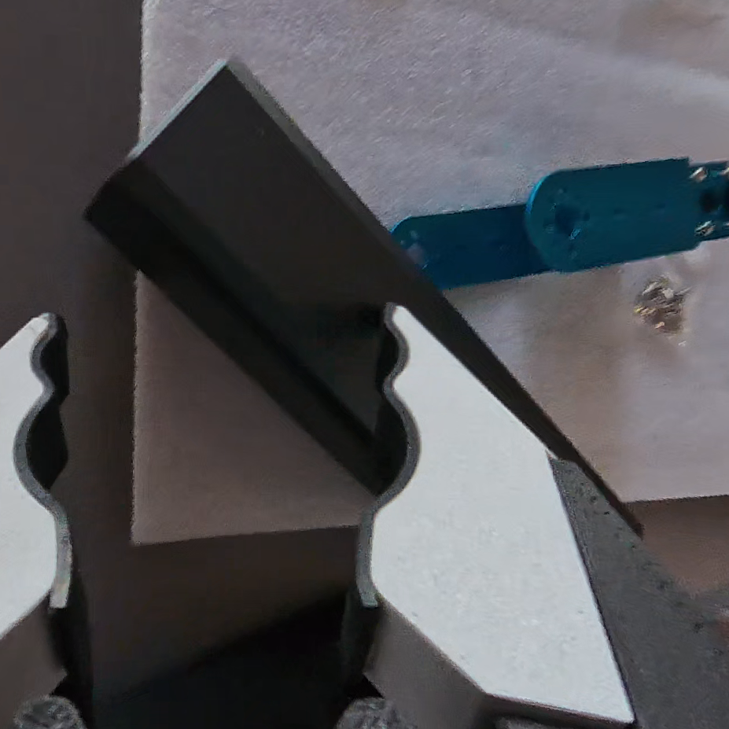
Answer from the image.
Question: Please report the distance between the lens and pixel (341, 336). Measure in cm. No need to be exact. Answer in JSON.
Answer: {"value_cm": 15}

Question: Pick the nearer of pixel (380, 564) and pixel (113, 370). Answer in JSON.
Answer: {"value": "pixel (380, 564)"}

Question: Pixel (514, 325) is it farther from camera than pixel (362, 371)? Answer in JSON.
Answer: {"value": true}

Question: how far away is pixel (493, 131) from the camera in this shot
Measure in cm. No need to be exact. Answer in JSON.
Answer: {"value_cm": 23}

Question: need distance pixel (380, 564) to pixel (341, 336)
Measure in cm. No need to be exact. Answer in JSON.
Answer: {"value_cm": 8}

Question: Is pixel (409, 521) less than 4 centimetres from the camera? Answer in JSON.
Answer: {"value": false}

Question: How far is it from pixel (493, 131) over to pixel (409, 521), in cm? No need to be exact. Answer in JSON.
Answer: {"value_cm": 18}

